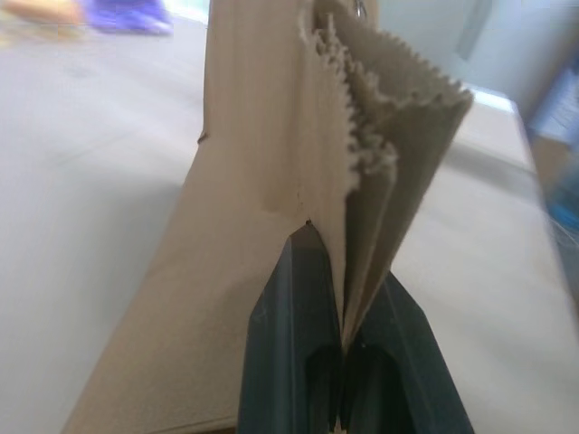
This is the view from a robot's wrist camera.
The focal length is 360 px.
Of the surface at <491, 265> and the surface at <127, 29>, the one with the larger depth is the surface at <127, 29>.
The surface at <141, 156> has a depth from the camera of 0.29 m.
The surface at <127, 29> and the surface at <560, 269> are 0.65 m apart.
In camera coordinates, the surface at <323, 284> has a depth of 0.07 m.
